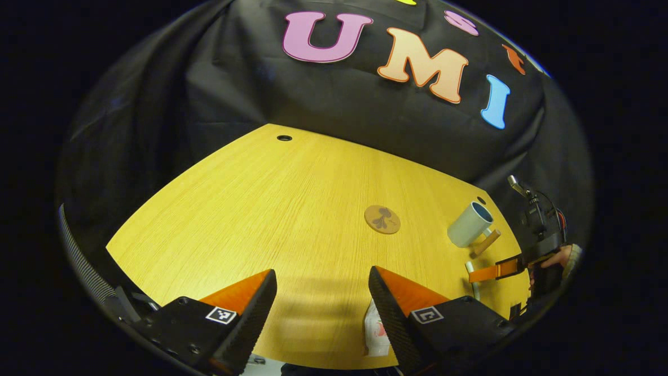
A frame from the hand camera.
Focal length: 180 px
Distance, the coaster at (x=382, y=219) to the toothpaste at (x=376, y=331) (cm)? Return JSON.

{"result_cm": 24.1}

Would you say the toothpaste at (x=376, y=331) is behind the coaster at (x=382, y=219), depth-wise, from the camera's view? Return JSON.

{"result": false}

The spot at pixel (x=201, y=283) and the spot at pixel (x=232, y=148): which of them is farther from the lens? Return JSON.

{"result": "spot at pixel (x=232, y=148)"}

How far away does the spot at pixel (x=400, y=240) sit from the point where this was shot (cm)? Return JSON.

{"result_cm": 31.7}

depth of the spot at pixel (x=313, y=320)
Answer in cm. Return JSON.

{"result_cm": 16.5}

Next, the distance between the spot at pixel (x=400, y=240) and the spot at pixel (x=233, y=320). Answer in cm. Return JSON.

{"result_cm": 32.0}

How far would I have to move to get from the spot at pixel (x=313, y=320) to the spot at pixel (x=271, y=145) in a straight line (cm)? Return JSON.

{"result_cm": 51.7}

